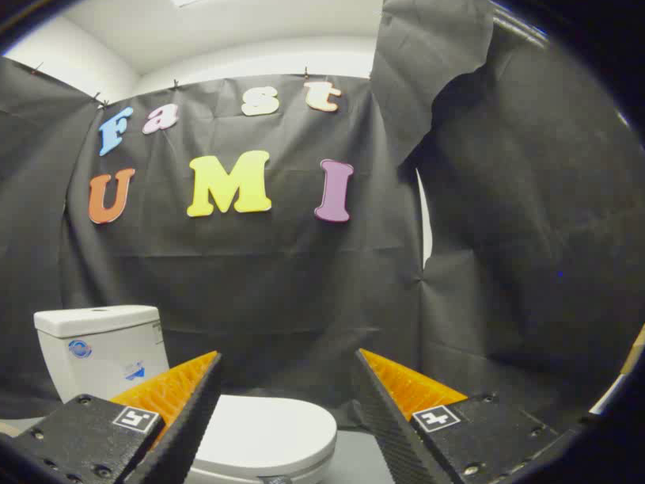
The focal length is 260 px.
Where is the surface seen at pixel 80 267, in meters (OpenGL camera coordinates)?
(-1.264, -0.131, -0.873)

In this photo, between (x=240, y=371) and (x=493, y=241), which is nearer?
(x=493, y=241)

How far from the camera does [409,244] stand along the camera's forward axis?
1011mm

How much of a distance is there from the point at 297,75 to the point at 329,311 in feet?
4.878

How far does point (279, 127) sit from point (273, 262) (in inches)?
29.30

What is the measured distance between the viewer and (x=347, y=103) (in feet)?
3.838

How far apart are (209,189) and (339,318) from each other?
894 millimetres

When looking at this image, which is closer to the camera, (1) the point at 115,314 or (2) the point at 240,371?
(1) the point at 115,314

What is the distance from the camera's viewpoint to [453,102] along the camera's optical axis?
531 mm

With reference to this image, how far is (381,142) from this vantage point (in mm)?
1112

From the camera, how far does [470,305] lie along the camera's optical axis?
64.1 centimetres

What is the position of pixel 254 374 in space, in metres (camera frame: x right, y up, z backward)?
(-0.309, -0.726, -1.034)

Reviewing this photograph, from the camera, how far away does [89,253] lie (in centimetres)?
90.0

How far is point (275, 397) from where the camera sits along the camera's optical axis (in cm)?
103.4

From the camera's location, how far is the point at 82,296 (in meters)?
0.858

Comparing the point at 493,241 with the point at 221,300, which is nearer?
the point at 493,241

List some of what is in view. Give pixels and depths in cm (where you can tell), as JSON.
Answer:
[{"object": "tank", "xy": [98, 347], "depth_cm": 32.9}, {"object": "grey floor", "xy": [355, 482]}, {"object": "lid", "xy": [264, 434]}, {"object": "toilet", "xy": [221, 434]}]

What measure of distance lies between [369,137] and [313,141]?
28.0cm
